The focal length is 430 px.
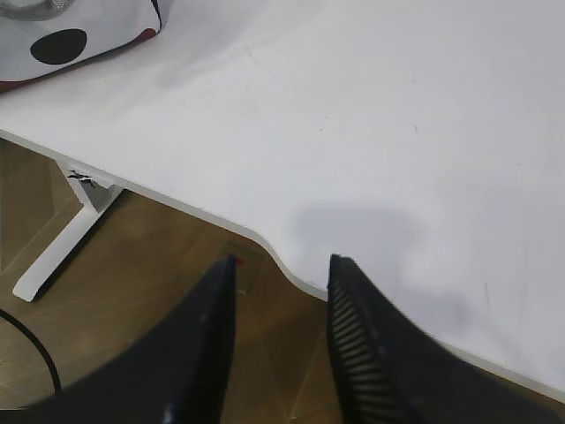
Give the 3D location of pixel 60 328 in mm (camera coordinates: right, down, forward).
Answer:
(-575, 339, 1121)

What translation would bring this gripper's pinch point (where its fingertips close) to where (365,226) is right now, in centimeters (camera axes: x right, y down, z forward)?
(6.9, 0.0, 24.3)

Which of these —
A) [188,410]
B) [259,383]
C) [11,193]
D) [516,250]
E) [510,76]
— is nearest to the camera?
[188,410]

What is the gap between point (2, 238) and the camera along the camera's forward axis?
50.74 inches

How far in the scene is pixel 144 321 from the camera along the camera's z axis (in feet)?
3.740

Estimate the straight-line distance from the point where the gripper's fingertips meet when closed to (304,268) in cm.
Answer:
22.1

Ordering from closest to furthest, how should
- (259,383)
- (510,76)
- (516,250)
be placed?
1. (516,250)
2. (510,76)
3. (259,383)

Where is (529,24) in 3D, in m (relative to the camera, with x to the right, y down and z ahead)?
(0.303, -0.213, 0.541)

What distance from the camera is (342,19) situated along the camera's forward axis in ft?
1.760

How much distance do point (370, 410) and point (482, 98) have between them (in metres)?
0.454

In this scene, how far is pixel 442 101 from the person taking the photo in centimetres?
45.7

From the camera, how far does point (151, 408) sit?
0.192 feet

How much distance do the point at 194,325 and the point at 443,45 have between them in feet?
1.693

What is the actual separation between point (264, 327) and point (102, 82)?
820mm

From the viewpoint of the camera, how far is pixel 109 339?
1.109m

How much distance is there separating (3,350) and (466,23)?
118.9cm

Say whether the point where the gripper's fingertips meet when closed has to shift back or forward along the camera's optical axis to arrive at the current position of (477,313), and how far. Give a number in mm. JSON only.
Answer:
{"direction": "forward", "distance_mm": 202}

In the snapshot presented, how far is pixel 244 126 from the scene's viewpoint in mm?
427

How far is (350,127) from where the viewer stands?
431 mm

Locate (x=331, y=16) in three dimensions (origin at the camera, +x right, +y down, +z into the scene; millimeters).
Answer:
(58, -222, 540)

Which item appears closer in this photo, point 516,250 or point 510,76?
point 516,250

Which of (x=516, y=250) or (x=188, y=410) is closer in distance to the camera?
(x=188, y=410)

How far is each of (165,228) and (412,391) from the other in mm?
1304

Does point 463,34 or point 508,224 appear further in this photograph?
point 463,34

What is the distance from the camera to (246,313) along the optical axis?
3.754 feet

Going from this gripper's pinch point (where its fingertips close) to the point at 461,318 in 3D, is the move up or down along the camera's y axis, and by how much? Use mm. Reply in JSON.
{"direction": "down", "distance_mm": 65}

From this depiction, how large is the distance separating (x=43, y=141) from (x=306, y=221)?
10.00 inches
